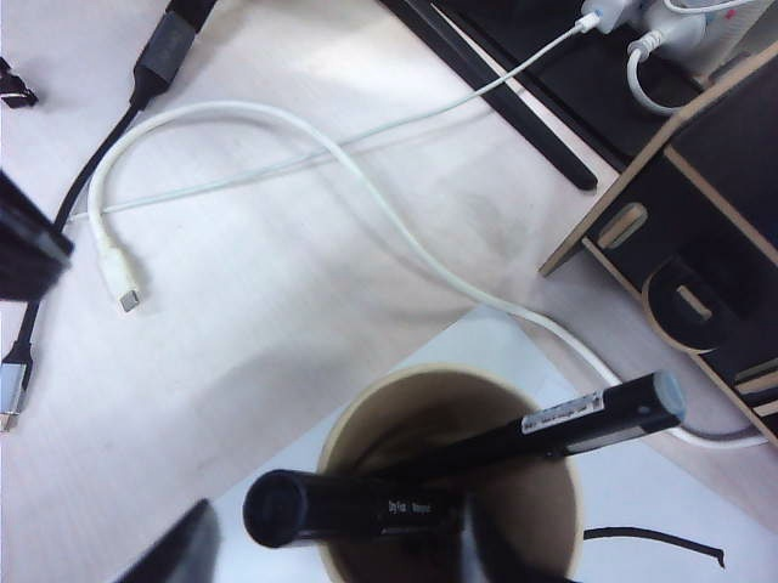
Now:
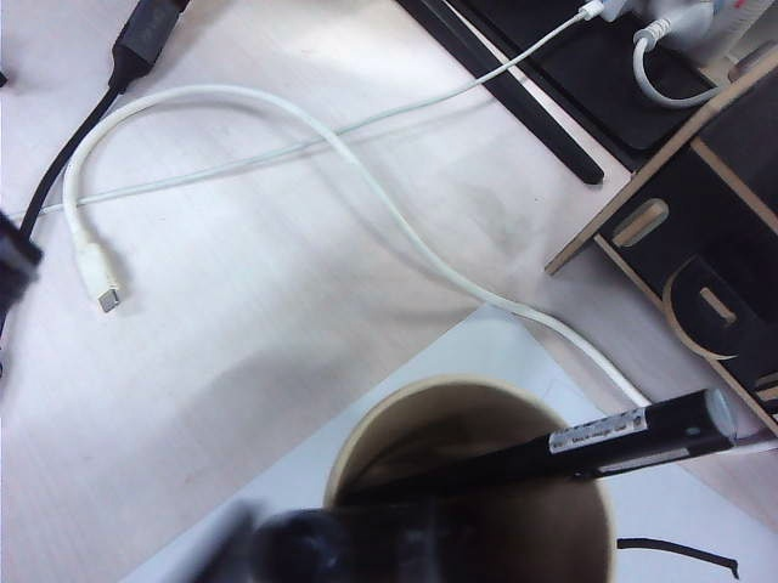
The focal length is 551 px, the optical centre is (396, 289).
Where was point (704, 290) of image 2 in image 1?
[681, 288]
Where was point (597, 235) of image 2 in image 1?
[584, 237]
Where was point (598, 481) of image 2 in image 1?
[568, 460]
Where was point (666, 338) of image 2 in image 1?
[657, 337]
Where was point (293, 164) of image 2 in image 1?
[300, 174]
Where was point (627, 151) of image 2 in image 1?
[621, 158]
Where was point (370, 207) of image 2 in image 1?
[372, 213]
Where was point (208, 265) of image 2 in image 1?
[220, 268]
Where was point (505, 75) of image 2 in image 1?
[502, 87]
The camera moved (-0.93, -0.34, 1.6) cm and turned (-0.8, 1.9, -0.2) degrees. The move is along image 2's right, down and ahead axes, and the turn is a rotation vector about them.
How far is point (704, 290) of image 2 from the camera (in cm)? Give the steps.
Match in image 1: (681, 288)
Lens distortion: small
Without the rotation = (681, 288) rotated by (0.8, -1.9, 0.2) degrees = (658, 281)
Parallax in x = 658 - 704 = -46 px
Pixels from centre = 658 - 396 = 262 px
Depth = (focal length × move right - pixels from centre × move ahead) / parallax = (551 × (-0.93) - 262 × 1.6) / (-46) = (-512.43 - 419.2) / (-46) = -931.63 / (-46) = 20.3 cm
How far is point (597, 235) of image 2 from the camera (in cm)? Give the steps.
Match in image 1: (584, 237)
Lens distortion: small
Without the rotation = (584, 237) rotated by (0.8, -1.9, 0.2) degrees = (564, 230)
Parallax in x = 564 - 597 = -33 px
Pixels from centre = 564 - 396 = 168 px
Depth = (focal length × move right - pixels from centre × move ahead) / parallax = (551 × (-0.93) - 168 × 1.6) / (-33) = (-512.43 - 268.8) / (-33) = -781.23 / (-33) = 23.7 cm
